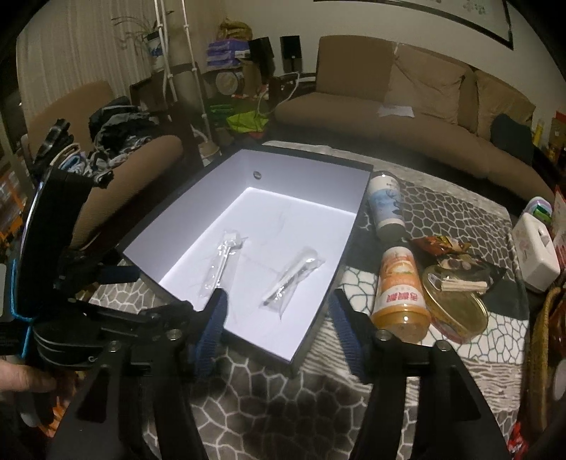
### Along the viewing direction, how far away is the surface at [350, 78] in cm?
119.5 cm

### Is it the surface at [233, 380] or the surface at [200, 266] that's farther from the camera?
The surface at [200, 266]

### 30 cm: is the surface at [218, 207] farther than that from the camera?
Yes

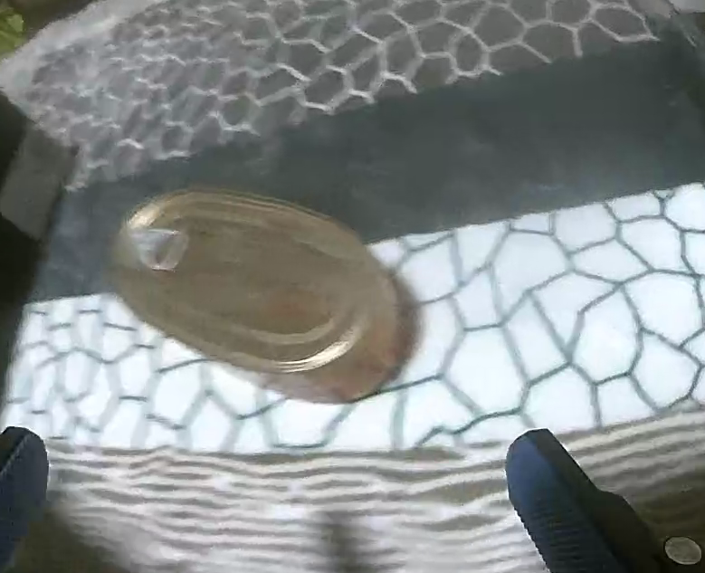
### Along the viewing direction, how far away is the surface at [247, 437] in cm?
23.4 cm

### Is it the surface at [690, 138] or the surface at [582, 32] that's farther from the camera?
The surface at [582, 32]

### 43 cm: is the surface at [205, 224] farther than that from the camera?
No

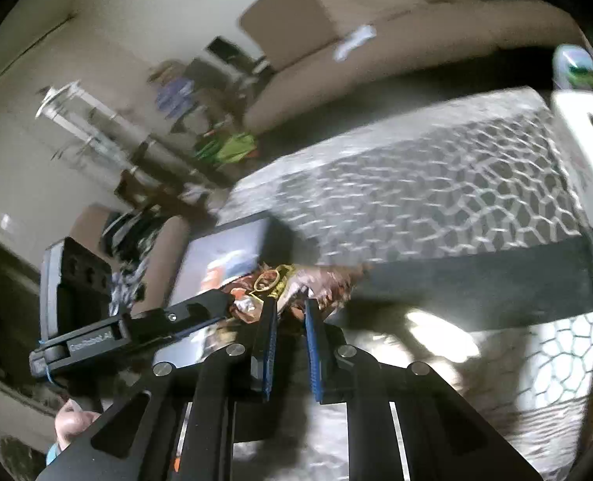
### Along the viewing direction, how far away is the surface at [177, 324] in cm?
13.4 cm

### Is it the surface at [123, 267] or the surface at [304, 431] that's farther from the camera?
The surface at [123, 267]

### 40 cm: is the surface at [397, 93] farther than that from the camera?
Yes

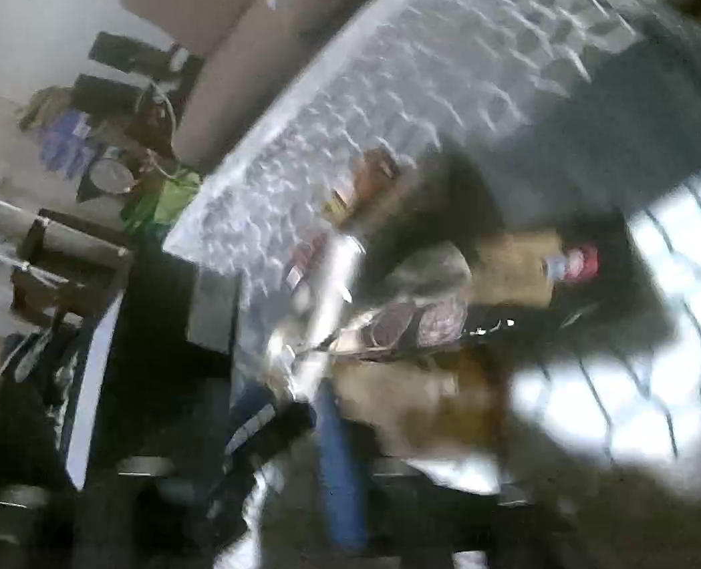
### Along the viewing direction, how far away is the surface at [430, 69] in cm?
29.7 cm

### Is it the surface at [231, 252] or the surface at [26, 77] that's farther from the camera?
The surface at [26, 77]

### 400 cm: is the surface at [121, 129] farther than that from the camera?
No

